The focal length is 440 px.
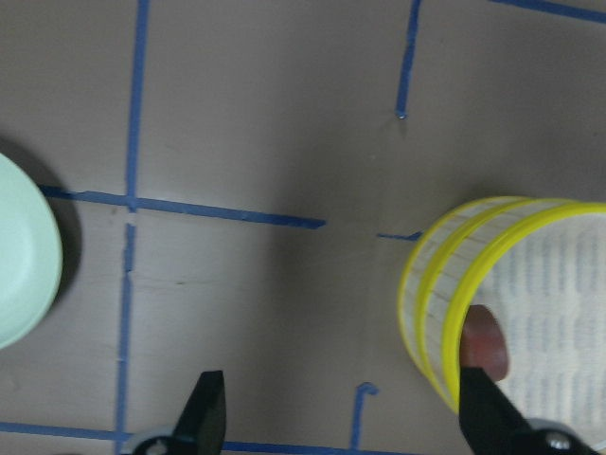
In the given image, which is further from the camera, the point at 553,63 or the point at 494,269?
the point at 553,63

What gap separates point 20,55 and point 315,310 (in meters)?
0.359

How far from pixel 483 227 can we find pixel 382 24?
0.211 metres

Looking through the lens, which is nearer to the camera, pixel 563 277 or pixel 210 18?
pixel 563 277

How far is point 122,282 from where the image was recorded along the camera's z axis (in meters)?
0.423

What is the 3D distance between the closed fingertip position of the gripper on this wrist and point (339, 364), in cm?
30.1

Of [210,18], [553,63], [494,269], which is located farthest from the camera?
[553,63]

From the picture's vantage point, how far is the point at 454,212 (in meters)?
0.424

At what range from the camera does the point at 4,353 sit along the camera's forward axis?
1.392 feet

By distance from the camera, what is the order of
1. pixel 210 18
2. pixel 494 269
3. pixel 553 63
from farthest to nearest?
pixel 553 63
pixel 210 18
pixel 494 269

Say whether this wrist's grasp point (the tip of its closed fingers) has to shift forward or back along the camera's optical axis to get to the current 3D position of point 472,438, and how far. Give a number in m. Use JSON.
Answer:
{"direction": "back", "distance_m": 0.021}

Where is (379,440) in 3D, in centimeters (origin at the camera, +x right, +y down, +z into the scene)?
(7.8, 22.2, 46.3)

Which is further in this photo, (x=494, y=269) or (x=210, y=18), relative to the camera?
(x=210, y=18)

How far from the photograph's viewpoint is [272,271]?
432 mm

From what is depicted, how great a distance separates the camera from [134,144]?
1.339ft

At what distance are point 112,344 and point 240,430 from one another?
6.16 inches

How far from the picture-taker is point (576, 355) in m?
0.372

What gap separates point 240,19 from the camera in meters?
0.400

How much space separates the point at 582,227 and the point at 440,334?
147 mm

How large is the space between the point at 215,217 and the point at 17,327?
20.6 cm

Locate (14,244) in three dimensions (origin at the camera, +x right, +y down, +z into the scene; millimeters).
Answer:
(-271, 14, 408)

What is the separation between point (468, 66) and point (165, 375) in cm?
42.3

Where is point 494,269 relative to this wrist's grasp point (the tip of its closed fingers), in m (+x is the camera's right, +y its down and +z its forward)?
(0.141, -0.025, 0.195)

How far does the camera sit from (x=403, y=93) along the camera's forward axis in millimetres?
419

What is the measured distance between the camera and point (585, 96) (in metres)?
0.432

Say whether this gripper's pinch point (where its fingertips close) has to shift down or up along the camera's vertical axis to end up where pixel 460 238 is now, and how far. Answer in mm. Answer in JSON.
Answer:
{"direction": "up", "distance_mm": 50}

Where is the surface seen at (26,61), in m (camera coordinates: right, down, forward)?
(-0.250, -0.151, 0.392)
